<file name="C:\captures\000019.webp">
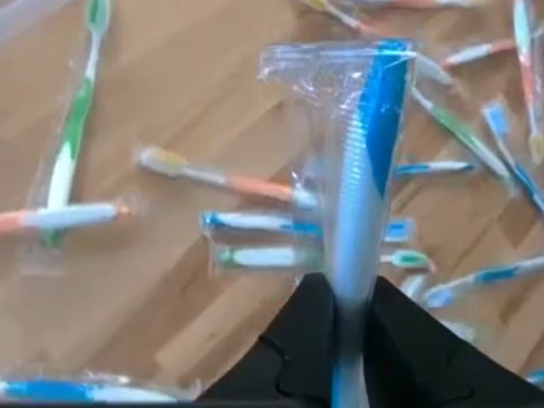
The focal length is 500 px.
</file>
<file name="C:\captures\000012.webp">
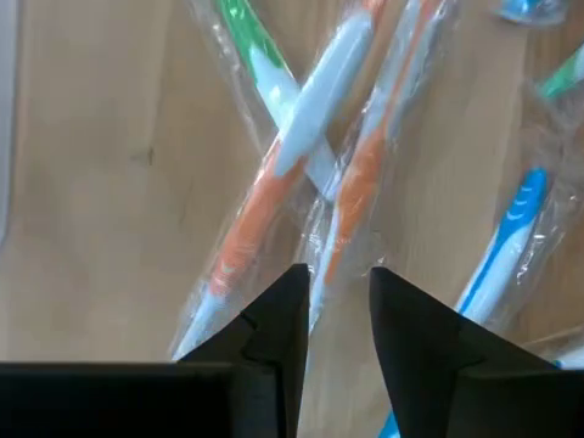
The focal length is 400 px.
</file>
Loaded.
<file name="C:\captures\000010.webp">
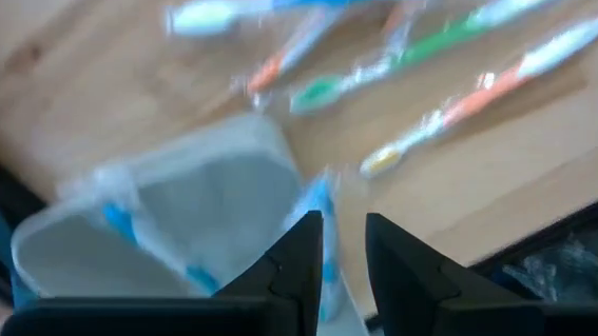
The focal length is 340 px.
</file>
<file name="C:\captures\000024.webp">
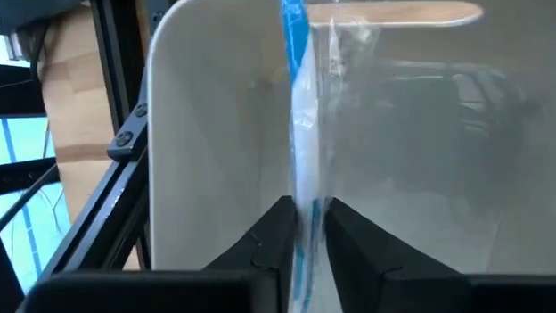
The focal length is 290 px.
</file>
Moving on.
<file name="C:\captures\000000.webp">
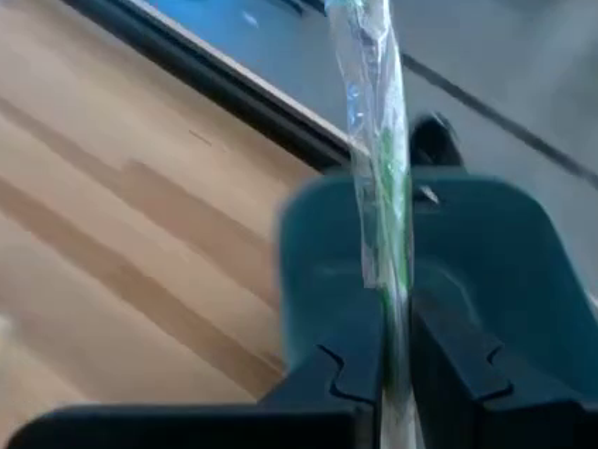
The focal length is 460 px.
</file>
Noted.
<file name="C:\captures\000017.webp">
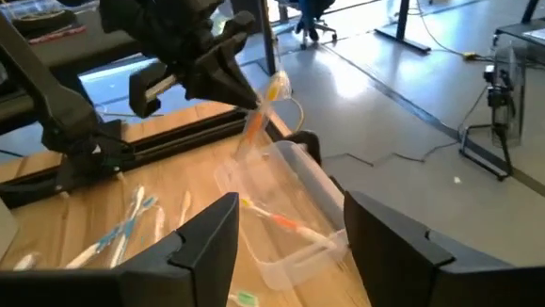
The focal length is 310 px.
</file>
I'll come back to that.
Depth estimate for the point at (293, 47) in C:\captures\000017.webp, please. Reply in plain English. 330.6 cm, roughly.
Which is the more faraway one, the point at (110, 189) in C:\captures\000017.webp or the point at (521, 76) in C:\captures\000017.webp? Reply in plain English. That's the point at (521, 76) in C:\captures\000017.webp.
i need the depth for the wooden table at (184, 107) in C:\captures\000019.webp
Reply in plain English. 39.8 cm, roughly.
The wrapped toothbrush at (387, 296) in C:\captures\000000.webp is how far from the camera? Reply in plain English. 9.8 cm from the camera.
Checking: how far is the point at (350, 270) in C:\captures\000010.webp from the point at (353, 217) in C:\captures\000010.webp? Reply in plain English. The distance is about 5.7 cm.
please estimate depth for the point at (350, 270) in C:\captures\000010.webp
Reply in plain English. Its depth is about 29.8 cm.
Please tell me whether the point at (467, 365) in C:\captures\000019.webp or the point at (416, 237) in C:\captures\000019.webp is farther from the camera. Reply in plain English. the point at (416, 237) in C:\captures\000019.webp
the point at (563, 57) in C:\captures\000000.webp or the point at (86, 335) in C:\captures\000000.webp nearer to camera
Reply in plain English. It's the point at (86, 335) in C:\captures\000000.webp.
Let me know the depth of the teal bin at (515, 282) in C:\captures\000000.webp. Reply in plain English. Estimated at 23.4 cm.
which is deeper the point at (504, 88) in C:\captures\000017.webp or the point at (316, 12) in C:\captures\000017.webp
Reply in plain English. The point at (316, 12) in C:\captures\000017.webp is farther.
